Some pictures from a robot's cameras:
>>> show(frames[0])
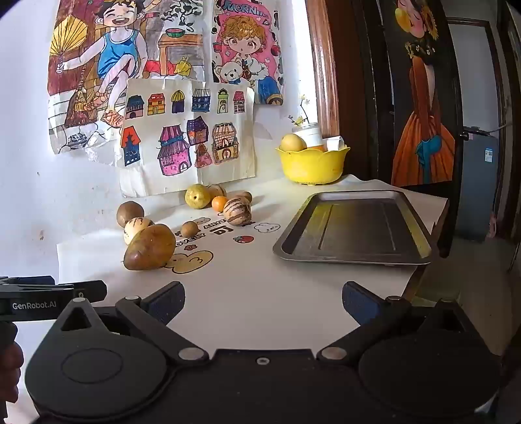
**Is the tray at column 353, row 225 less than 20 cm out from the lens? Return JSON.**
{"answer": false}

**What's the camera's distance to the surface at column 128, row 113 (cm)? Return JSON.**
{"answer_cm": 40.4}

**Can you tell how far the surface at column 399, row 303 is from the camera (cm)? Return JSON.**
{"answer_cm": 7.9}

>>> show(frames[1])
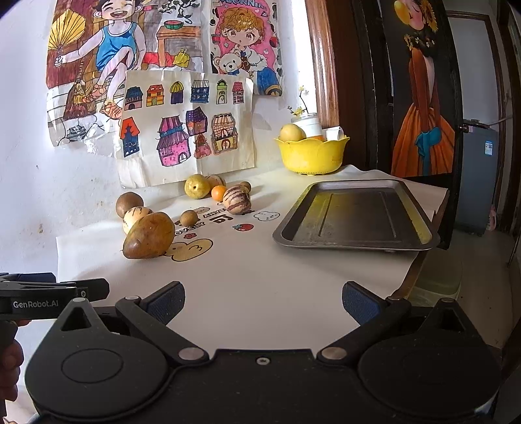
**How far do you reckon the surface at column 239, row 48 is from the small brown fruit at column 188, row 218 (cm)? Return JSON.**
{"answer_cm": 50.9}

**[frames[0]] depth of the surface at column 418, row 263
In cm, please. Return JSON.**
{"answer_cm": 22.4}

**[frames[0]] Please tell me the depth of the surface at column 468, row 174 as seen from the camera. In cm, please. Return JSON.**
{"answer_cm": 125.2}

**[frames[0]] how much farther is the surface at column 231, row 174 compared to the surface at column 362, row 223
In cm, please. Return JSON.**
{"answer_cm": 25.2}

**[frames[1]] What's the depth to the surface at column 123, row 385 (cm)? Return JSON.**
{"answer_cm": 3.9}

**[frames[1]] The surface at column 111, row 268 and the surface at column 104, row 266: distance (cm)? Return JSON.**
{"answer_cm": 2.1}

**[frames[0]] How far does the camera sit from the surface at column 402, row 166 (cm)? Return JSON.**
{"answer_cm": 91.3}

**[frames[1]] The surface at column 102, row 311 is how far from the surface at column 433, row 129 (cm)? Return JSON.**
{"answer_cm": 134.1}

